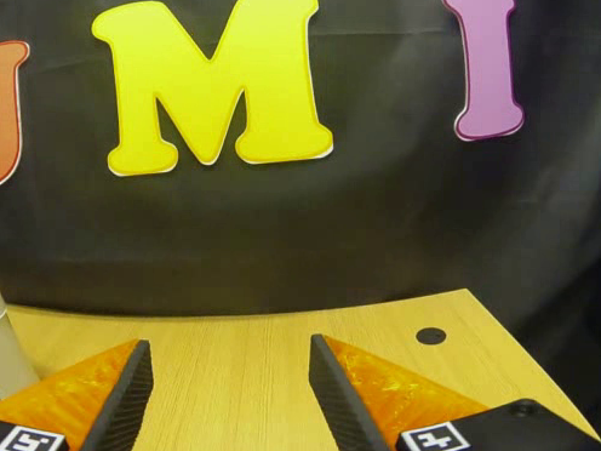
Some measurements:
- the surface at (471,106) camera depth: 23.5 inches
- measured depth of the surface at (9,97): 19.1 inches
- pixel of the wooden bench: (242,440)
